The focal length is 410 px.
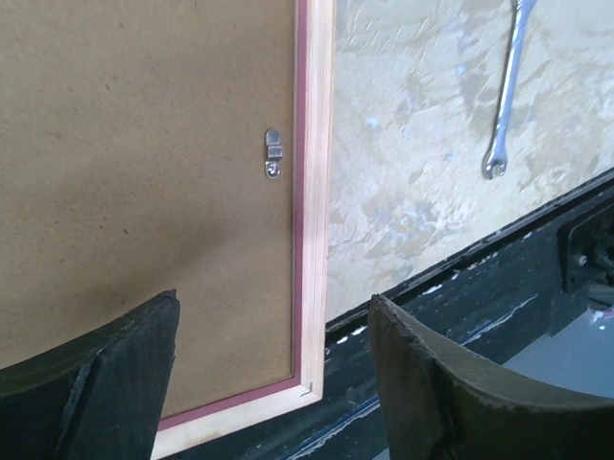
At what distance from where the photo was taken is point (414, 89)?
0.804 ft

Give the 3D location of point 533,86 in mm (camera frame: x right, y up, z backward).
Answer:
(165, 104, -303)

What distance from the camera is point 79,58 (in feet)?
0.474

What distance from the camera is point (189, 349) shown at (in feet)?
0.632

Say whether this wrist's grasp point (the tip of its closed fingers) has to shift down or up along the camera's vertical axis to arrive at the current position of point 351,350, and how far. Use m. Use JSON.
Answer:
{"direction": "down", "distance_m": 0.054}

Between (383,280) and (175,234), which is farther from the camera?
(383,280)

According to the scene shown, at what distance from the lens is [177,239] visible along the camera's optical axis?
0.179 meters

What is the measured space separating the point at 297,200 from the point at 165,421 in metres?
0.124

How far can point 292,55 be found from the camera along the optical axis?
188 millimetres

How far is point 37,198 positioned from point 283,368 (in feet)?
0.477

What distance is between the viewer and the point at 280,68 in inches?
7.35

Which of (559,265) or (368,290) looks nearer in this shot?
(368,290)

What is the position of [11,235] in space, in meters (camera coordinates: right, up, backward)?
(-0.107, -0.002, -0.145)

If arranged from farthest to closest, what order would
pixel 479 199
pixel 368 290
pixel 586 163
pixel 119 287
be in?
pixel 586 163, pixel 479 199, pixel 368 290, pixel 119 287

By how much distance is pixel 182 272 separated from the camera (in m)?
0.183

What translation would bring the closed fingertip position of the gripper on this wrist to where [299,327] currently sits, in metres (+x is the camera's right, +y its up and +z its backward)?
(0.008, -0.026, -0.071)

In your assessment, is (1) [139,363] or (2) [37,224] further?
(2) [37,224]

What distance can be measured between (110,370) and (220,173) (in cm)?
11.0

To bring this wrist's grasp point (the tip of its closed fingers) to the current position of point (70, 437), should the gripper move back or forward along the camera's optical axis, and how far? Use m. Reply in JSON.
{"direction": "back", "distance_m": 0.075}

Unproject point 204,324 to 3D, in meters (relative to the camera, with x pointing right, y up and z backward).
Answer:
(-0.049, -0.045, -0.194)

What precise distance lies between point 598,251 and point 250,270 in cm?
34.4

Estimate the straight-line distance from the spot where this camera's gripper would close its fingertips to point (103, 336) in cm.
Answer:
6.3

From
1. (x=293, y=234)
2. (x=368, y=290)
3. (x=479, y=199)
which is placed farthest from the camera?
(x=479, y=199)

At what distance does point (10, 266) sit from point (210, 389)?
0.348 ft

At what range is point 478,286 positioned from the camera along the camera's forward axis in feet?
1.073

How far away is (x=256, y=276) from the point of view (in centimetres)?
20.4

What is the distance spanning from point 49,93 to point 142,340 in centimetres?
9.7
